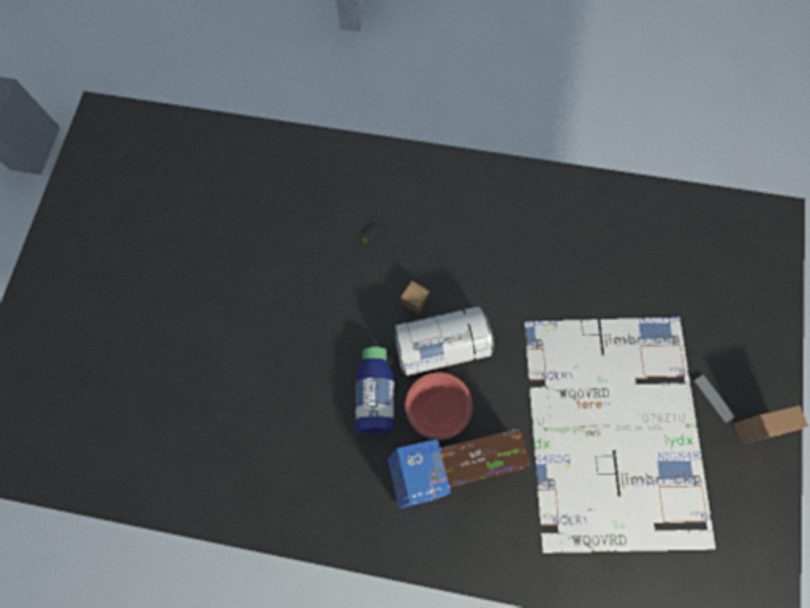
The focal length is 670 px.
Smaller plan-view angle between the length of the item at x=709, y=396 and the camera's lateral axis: 60 degrees
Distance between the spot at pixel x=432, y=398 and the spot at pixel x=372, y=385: 9 centimetres
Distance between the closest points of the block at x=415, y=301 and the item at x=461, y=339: 2 centimetres
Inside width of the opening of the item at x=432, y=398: 8 centimetres
